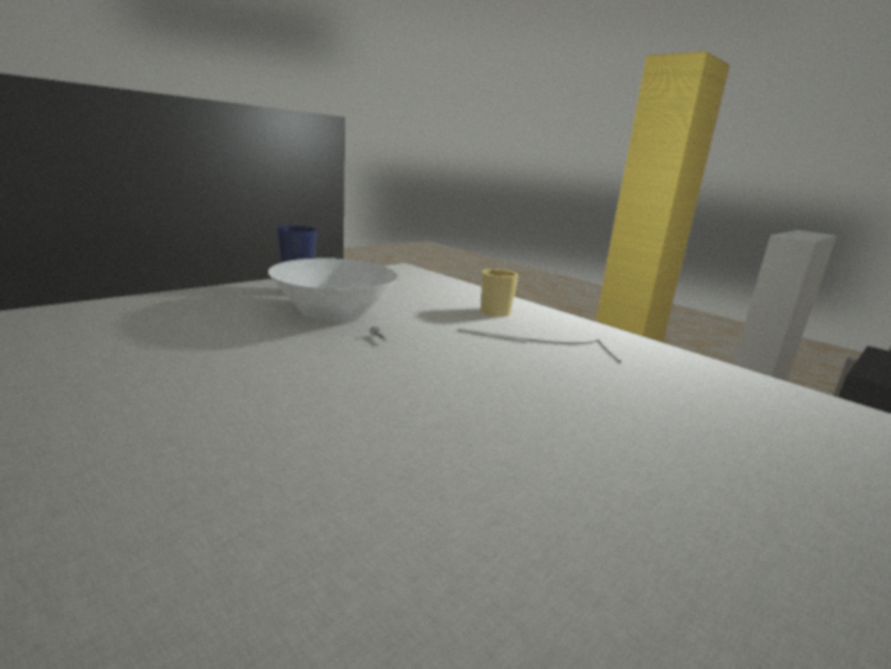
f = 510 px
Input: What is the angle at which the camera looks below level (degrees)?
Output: 20
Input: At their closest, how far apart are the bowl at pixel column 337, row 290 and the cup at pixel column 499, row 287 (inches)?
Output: 5.8
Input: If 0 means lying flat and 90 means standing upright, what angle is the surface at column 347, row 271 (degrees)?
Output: 54
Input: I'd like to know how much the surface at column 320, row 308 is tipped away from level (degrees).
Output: 52
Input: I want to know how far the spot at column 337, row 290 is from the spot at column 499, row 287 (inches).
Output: 10.9
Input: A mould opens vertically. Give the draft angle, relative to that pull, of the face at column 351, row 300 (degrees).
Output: 36
